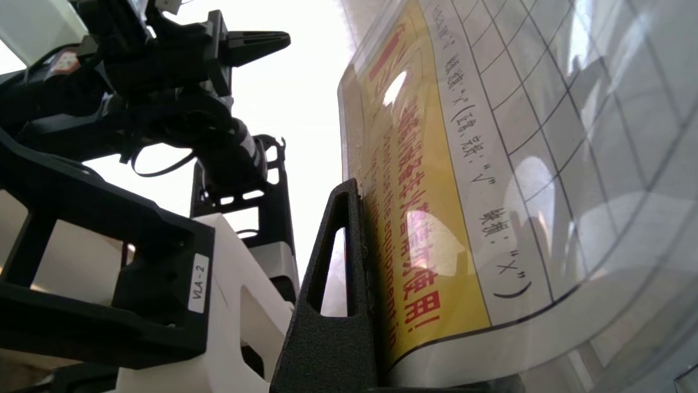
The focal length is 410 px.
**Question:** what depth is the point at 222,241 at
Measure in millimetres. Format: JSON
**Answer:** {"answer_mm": 291}

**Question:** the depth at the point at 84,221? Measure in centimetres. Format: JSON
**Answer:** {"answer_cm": 23.6}

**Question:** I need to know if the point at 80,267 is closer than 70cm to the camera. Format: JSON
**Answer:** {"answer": false}

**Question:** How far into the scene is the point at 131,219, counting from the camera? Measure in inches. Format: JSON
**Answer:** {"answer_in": 9.7}

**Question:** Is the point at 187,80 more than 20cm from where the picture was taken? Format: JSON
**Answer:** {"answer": true}

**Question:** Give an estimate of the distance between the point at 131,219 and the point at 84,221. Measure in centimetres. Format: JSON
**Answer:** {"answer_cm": 2.5}

